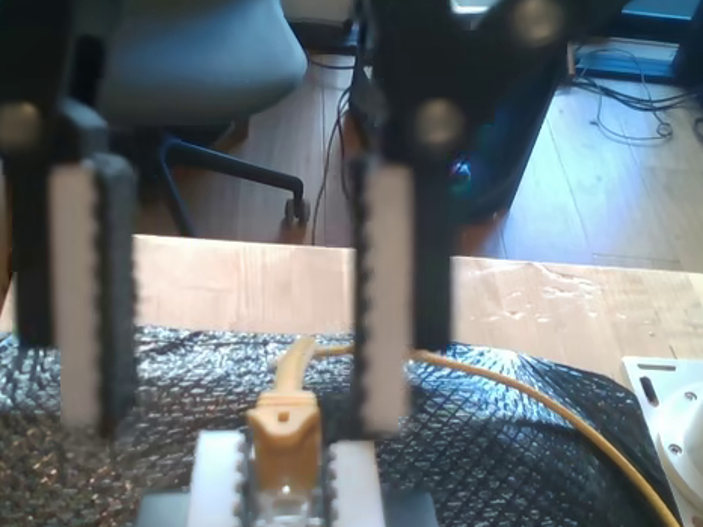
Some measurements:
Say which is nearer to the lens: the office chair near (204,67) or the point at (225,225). The office chair near (204,67).
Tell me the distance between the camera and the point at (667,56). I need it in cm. 264.0 centimeters.
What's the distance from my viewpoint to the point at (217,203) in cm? 190.7 centimeters.
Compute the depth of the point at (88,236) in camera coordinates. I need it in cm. 13.3 centimeters.
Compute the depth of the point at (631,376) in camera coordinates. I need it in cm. 70.5 centimeters.
